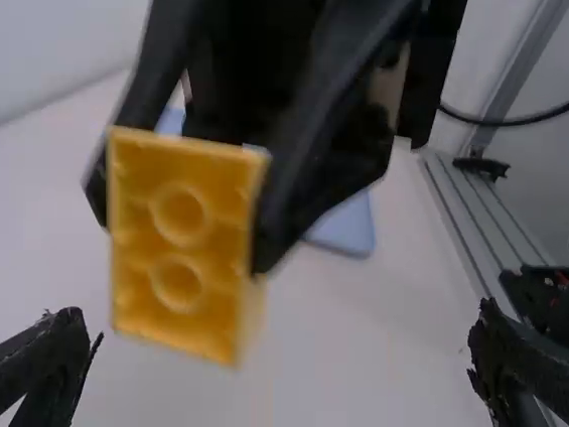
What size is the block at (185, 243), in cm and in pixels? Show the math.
Real span ≈ 4.3 cm
Edge pixels: (182, 350), (188, 138)
Span in the image = √((188 - 182)² + (350 - 138)²) = 212 px
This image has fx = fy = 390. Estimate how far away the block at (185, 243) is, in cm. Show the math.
Depth = focal length · real span / span in the image = 390 · 4.3 / 212 = 7.9 cm
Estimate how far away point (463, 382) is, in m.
0.37
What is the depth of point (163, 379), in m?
0.29
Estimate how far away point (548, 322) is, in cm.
39.5
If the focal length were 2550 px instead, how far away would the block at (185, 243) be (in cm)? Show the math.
Depth = focal length · real span / span in the image = 2550 · 4.3 / 212 = 51.7 cm
